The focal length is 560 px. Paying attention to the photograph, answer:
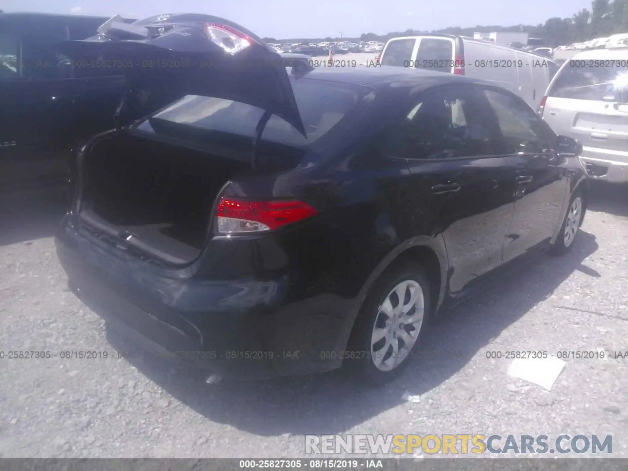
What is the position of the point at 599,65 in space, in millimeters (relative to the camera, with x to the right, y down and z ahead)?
(3451, -2051, 6805)

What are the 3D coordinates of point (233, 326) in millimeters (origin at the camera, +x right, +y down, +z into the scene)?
(-348, 393, 2439)

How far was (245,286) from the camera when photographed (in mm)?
2420

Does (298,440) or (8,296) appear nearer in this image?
(298,440)

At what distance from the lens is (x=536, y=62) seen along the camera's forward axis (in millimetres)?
12172

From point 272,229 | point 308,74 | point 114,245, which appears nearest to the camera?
point 272,229

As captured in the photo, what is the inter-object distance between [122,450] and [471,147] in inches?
102

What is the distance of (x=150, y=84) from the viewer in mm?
3211

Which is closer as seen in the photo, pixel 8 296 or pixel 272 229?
pixel 272 229

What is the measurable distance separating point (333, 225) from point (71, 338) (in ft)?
6.48

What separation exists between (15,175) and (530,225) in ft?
14.2

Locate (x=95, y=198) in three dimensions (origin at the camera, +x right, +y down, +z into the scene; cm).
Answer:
(-126, -21, 324)

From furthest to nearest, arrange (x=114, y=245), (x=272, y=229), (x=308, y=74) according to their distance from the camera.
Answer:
(x=308, y=74), (x=114, y=245), (x=272, y=229)

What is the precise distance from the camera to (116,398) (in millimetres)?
2982

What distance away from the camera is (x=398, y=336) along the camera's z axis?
3.15 metres

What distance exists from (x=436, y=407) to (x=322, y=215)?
1.28 m

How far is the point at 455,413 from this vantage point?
2.99 metres

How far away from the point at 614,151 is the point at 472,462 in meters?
4.82

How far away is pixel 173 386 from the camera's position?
3.09 metres

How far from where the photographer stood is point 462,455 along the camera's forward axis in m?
2.73

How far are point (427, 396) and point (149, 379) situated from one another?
1545 millimetres

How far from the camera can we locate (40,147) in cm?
504

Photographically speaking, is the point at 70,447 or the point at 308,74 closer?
the point at 70,447
